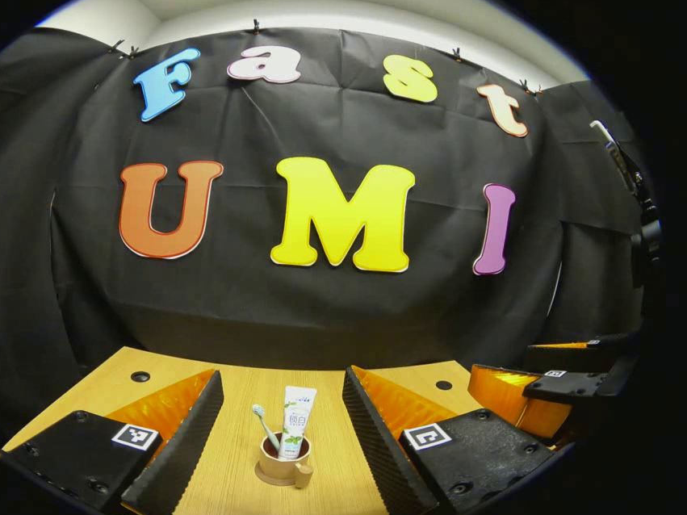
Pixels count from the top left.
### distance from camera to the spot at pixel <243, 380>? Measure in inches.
20.5 inches.

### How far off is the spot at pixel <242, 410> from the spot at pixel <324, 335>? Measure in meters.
0.298 meters.

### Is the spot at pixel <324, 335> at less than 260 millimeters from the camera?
No.

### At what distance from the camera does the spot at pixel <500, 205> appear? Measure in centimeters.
66.6 centimeters.

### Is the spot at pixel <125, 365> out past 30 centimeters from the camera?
Yes.

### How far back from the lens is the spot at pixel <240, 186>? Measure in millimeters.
572 millimeters.

